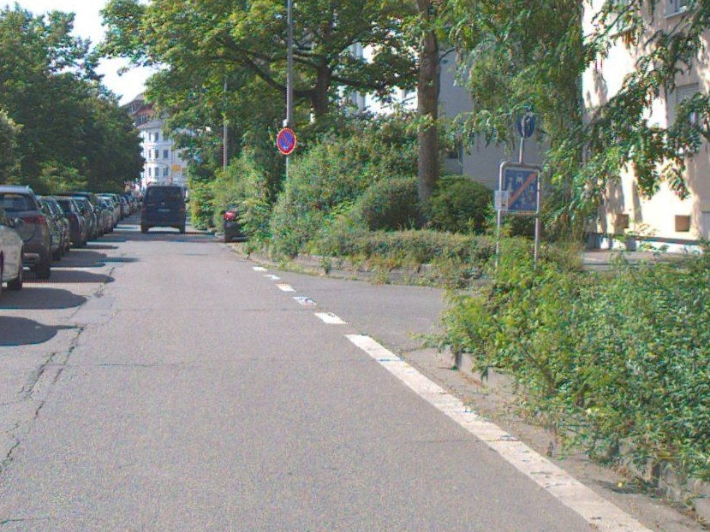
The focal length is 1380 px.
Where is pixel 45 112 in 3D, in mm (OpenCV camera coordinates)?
(-11310, -5367, 49788)

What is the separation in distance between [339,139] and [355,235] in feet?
20.9

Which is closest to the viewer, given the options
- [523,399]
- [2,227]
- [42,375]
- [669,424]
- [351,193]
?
[669,424]

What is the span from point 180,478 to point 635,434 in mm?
2680

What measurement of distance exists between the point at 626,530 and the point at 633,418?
4.32 feet

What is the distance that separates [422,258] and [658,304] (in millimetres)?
17280

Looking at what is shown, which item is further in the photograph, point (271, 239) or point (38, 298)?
point (271, 239)

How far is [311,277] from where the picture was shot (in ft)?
86.3

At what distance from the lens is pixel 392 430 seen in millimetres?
9068

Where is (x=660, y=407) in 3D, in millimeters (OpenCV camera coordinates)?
(1638, 726, 7761)

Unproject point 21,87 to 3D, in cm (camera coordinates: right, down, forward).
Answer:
(-1183, -605, 4812)

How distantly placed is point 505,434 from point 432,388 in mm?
2090

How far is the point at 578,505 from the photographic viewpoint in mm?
7007

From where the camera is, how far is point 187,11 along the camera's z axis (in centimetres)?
3526

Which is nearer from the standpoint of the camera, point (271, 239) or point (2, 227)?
point (2, 227)

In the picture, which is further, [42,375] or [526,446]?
[42,375]

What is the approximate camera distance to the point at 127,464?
787 centimetres

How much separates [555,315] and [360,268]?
16676 millimetres

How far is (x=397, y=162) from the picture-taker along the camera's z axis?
104ft

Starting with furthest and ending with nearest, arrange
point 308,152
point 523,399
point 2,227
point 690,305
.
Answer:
point 308,152
point 2,227
point 523,399
point 690,305

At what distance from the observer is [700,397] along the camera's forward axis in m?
7.30

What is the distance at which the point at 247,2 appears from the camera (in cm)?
3806

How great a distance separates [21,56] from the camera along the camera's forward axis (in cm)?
4908
